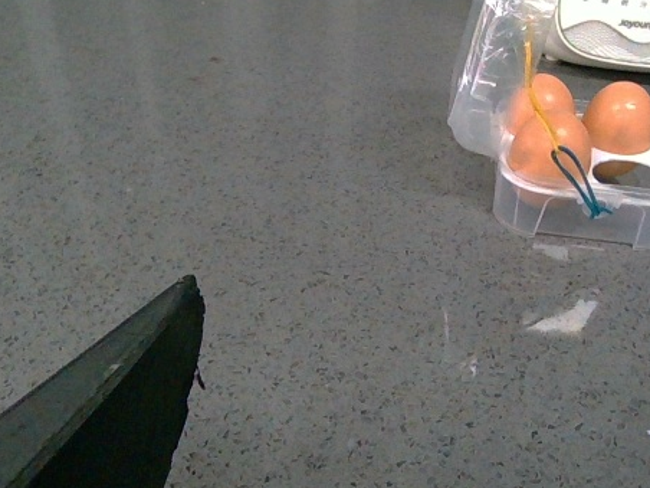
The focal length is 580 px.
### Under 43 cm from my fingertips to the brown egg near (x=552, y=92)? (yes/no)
Yes

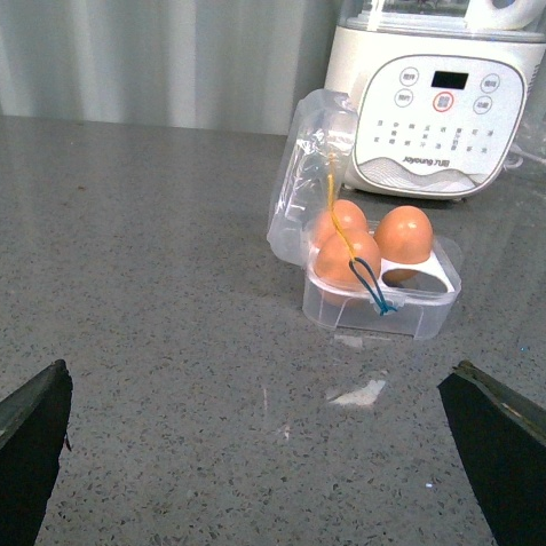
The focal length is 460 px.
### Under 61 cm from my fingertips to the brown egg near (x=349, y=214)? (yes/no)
Yes

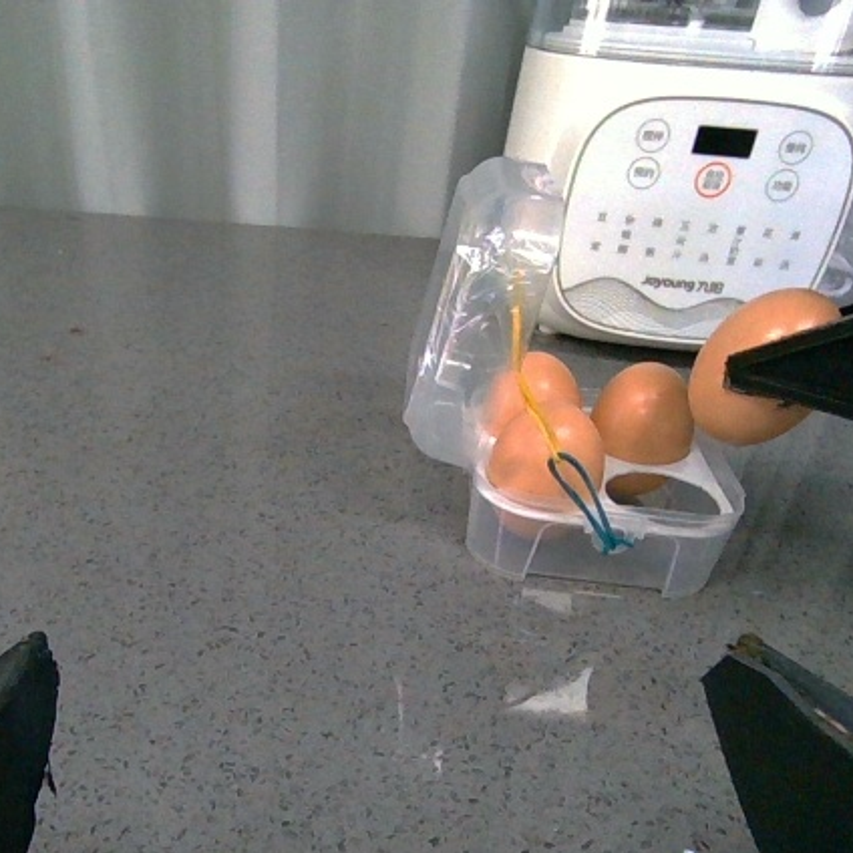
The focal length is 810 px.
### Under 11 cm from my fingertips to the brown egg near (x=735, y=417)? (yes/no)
No

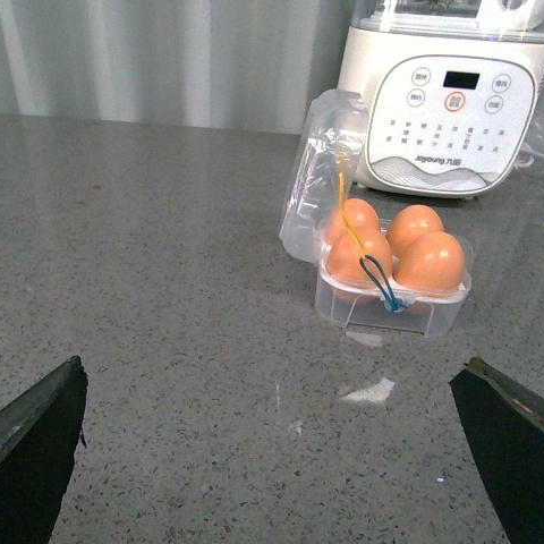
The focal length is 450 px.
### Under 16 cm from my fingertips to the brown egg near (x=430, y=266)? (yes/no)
No

